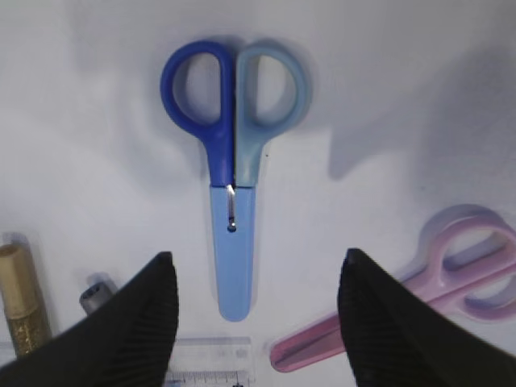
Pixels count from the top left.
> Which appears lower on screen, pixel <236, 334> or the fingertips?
pixel <236, 334>
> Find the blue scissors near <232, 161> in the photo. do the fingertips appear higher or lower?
lower
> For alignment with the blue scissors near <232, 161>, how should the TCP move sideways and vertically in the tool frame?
0.008 m to the left and 0.016 m up
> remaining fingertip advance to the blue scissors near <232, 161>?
0.043 m
